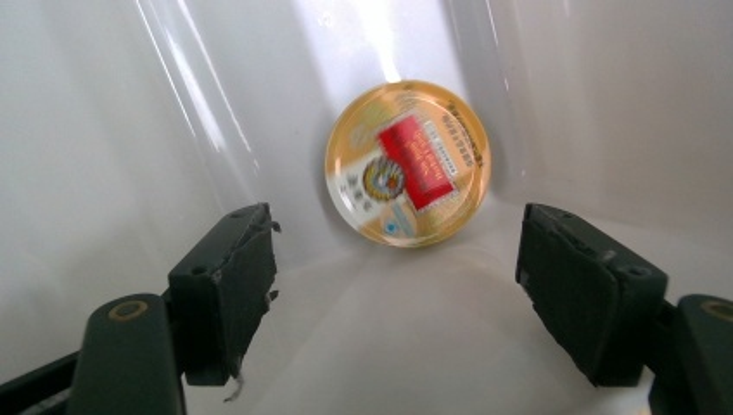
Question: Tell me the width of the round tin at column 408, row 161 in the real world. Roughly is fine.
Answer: 7 cm

